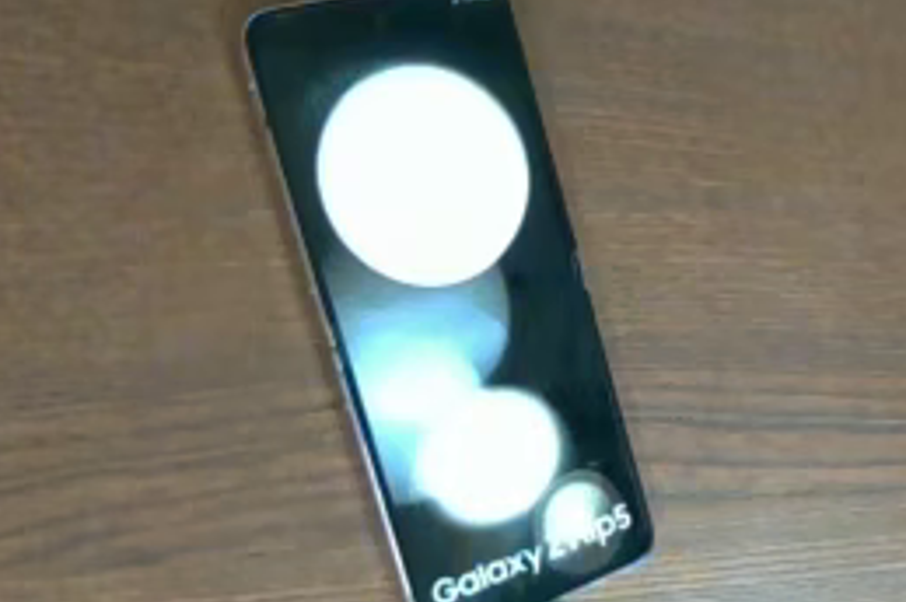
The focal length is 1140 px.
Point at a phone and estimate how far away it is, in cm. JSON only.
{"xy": [386, 68], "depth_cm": 28.6}
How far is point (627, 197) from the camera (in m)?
0.33
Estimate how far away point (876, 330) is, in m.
0.36
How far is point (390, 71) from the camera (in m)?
0.29
